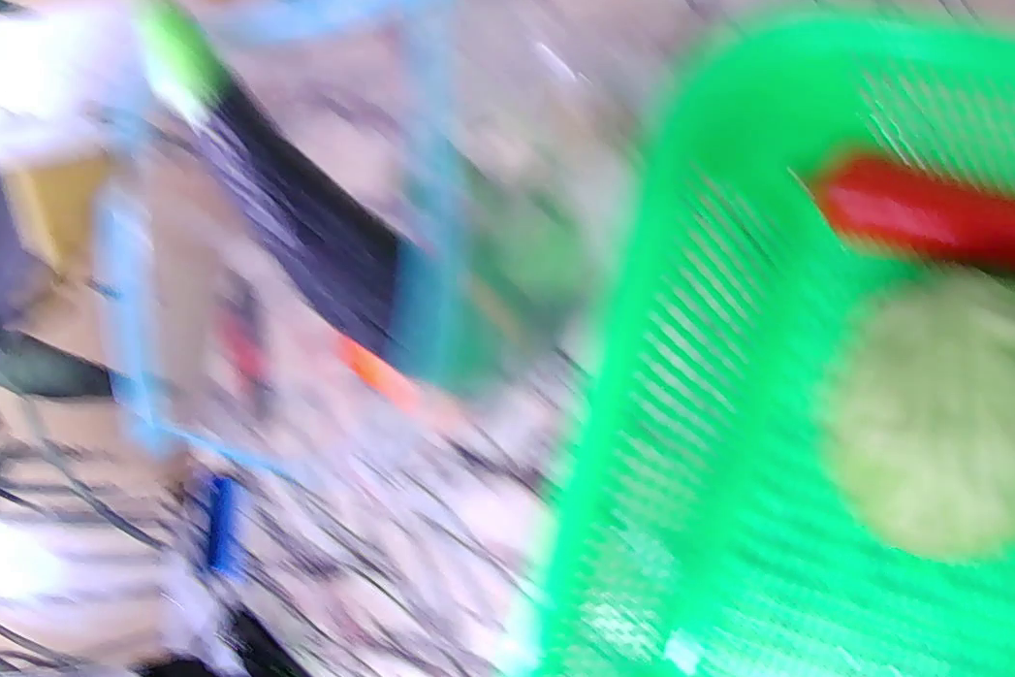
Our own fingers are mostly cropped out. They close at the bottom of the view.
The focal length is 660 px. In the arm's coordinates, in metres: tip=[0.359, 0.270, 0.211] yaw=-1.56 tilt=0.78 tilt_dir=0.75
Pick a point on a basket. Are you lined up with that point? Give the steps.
Basket: at (648, 613)
Going straight down, the gripper lands at: (824, 479)
Error right in the image: about -0.073 m
Error up in the image: about -0.060 m
Image right, in the arm's axes = (cos(yaw), sin(yaw)) = (cos(-1.56), sin(-1.56)) = (0.011, -1.000)
Image up, in the arm's axes = (-sin(yaw), cos(yaw)) = (1.000, 0.011)
Move = error right * image right + error up * image up = -0.073 * (0.011, -1.000) + (-0.060) * (1.000, 0.011) = (-0.061, 0.072) m
Target = tip + move = (0.359, 0.270) + (-0.061, 0.072) = (0.298, 0.342) m
Length of the move = sqrt((-0.061)^2 + 0.072^2) = 0.094 m
Lined up (within 0.02 m)? 0.094 >= 0.02, so no
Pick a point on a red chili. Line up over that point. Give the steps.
Red chili: at (876, 203)
Going straight down, the gripper lands at: (824, 479)
Error right in the image: about 0.032 m
Error up in the image: about 0.112 m
Image right, in the arm's axes = (cos(yaw), sin(yaw)) = (cos(-1.56), sin(-1.56)) = (0.011, -1.000)
Image up, in the arm's axes = (-sin(yaw), cos(yaw)) = (1.000, 0.011)
Move = error right * image right + error up * image up = 0.032 * (0.011, -1.000) + 0.112 * (1.000, 0.011) = (0.112, -0.031) m
Target = tip + move = (0.359, 0.270) + (0.112, -0.031) = (0.471, 0.239) m
Length of the move = sqrt(0.112^2 + (-0.031)^2) = 0.116 m
Already lined up (within 0.02 m)? 0.116 >= 0.02, so no
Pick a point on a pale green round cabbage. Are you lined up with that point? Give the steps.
Pale green round cabbage: at (954, 434)
Going straight down, the gripper lands at: (824, 479)
Error right in the image: about 0.057 m
Error up in the image: about 0.026 m
Image right, in the arm's axes = (cos(yaw), sin(yaw)) = (cos(-1.56), sin(-1.56)) = (0.011, -1.000)
Image up, in the arm's axes = (-sin(yaw), cos(yaw)) = (1.000, 0.011)
Move = error right * image right + error up * image up = 0.057 * (0.011, -1.000) + 0.026 * (1.000, 0.011) = (0.027, -0.057) m
Target = tip + move = (0.359, 0.270) + (0.027, -0.057) = (0.386, 0.213) m
Length of the move = sqrt(0.027^2 + (-0.057)^2) = 0.063 m
Lined up (within 0.02 m)? 0.063 >= 0.02, so no
